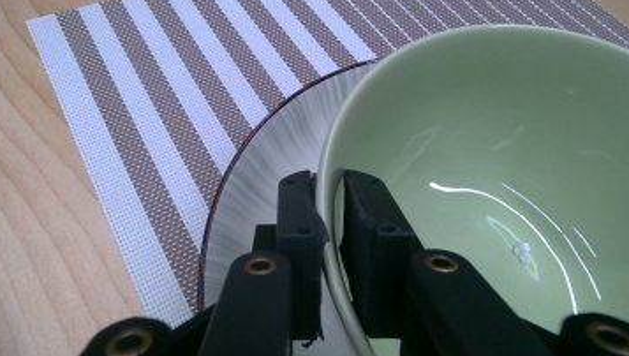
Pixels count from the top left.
(1) Could you figure out which of the point at (381, 311) and the white plate at pixel (277, 168) is farther away? Use a full sentence.
Solution: Ranking the point at (381, 311) and the white plate at pixel (277, 168) by depth, the farther comes out as the white plate at pixel (277, 168).
(2) How far does the point at (235, 224) lie from the point of view of this shot? Use a full sentence.
Solution: The point at (235, 224) sits 12.7 cm from the camera.
(3) Camera-to-point at (171, 261) range? Use a full sentence.
Solution: Relative to the camera, the point at (171, 261) sits at a depth of 14.5 cm.
(4) Give an estimate of the distance between the white plate at pixel (277, 168) and the point at (242, 168). Use a full sentence.
Solution: The actual distance between the white plate at pixel (277, 168) and the point at (242, 168) is close to 1.6 cm.
